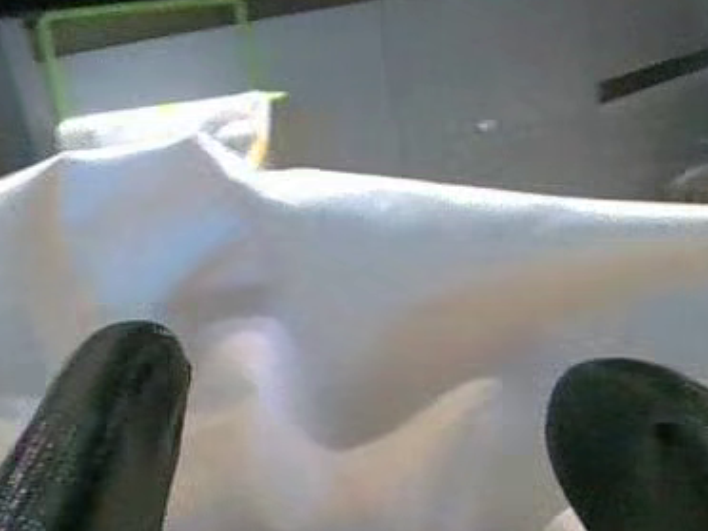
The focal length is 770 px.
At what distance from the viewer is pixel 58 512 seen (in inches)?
2.41

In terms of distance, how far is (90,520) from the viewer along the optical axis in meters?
0.063

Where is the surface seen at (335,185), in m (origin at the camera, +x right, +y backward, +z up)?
(-0.006, -0.239, 0.024)

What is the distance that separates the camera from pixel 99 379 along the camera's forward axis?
0.261 ft

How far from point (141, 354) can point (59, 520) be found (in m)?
0.029

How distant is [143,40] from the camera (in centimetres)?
63.8

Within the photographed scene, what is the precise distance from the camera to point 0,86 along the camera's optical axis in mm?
585

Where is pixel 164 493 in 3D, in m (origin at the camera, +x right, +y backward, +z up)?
(-0.023, -0.089, -0.027)

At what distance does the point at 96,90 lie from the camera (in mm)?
618

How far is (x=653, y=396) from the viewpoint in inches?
3.25

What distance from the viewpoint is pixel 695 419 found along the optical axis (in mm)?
77

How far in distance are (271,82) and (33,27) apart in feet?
0.684

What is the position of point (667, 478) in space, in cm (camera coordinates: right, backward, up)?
(3.1, -7.7, -2.1)

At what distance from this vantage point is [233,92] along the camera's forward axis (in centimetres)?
68.6

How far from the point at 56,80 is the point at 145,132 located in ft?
0.251
